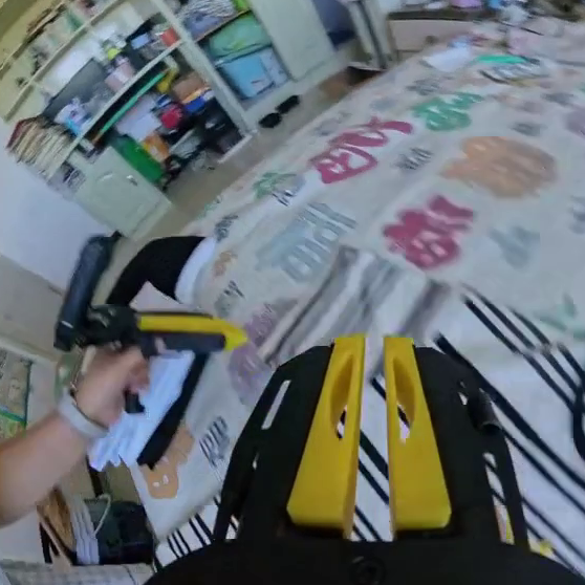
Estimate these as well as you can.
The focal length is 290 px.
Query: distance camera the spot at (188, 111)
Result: 190.1 centimeters
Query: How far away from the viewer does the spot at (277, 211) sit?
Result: 59.2 centimeters
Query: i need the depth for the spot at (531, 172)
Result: 35.3 centimeters
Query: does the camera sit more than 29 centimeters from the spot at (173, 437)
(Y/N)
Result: Y
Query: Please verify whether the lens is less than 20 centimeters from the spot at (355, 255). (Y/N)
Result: N
